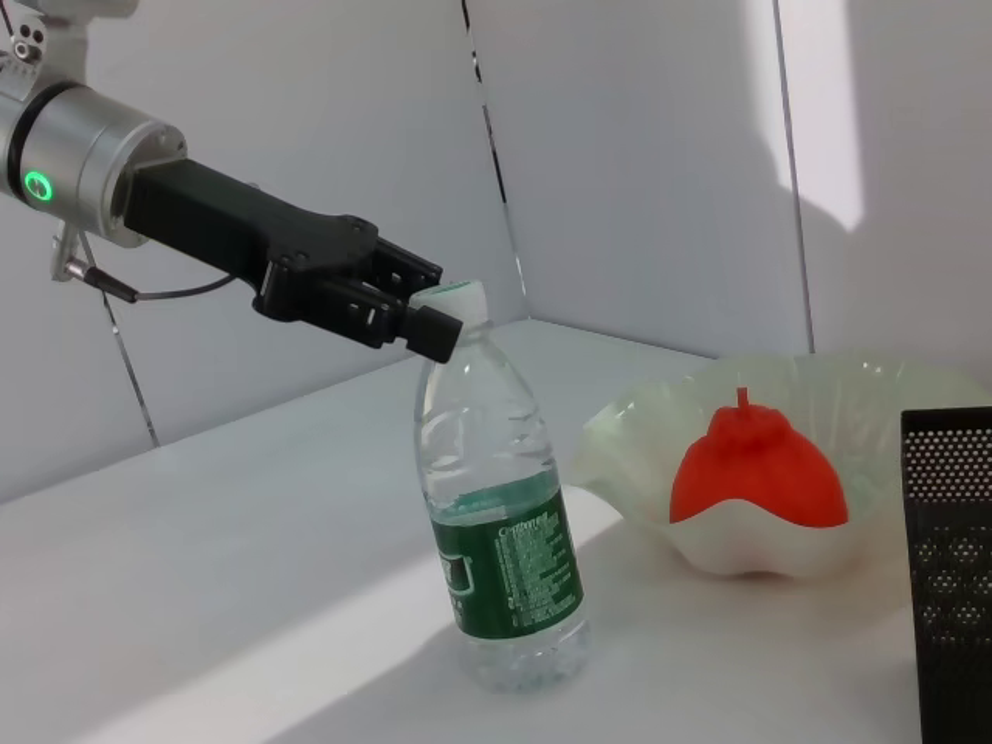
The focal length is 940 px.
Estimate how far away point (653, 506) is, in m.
0.528
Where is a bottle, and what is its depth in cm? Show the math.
Location: (487, 468)
Edges: (445, 287), (537, 687)
Span in pixels = √((537 - 445)² + (687 - 287)²) = 410 px
True span ≈ 17.9 cm
Depth = focal length · true span / span in pixels = 940 · 17.9 / 410 = 41.0 cm
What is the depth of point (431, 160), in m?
0.945
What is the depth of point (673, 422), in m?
0.571
